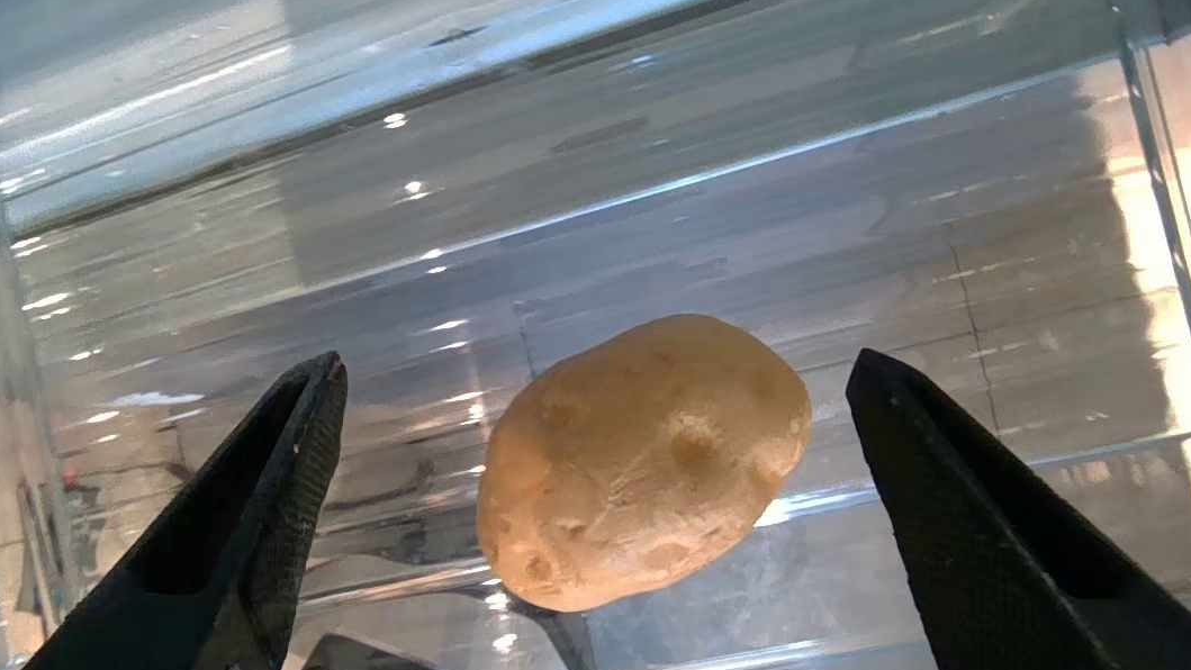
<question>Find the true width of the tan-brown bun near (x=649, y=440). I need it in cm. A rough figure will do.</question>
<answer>5 cm</answer>
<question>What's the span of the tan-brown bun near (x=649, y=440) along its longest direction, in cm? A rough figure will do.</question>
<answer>8 cm</answer>
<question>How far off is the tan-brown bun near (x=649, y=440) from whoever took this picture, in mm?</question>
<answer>151 mm</answer>
